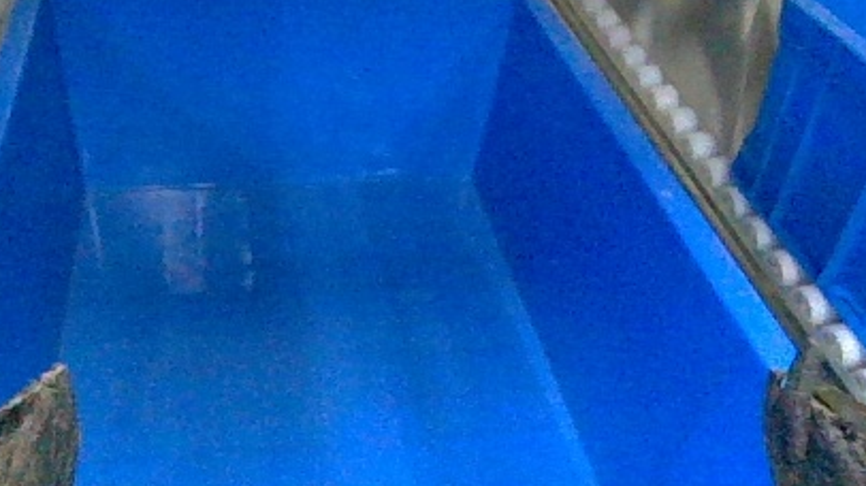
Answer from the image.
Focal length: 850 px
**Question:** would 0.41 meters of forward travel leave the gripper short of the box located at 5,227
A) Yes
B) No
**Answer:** B) No

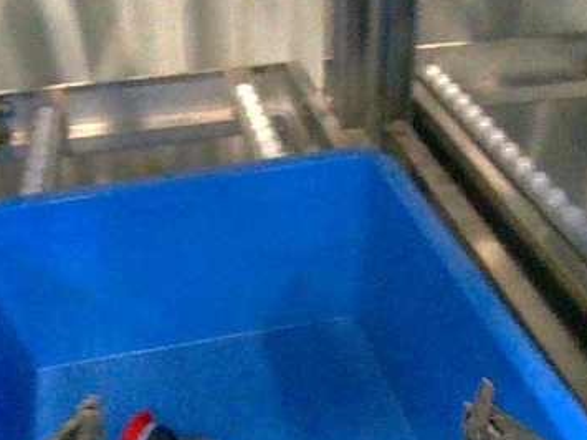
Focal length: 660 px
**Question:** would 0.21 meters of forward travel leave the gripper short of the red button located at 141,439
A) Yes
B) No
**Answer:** A) Yes

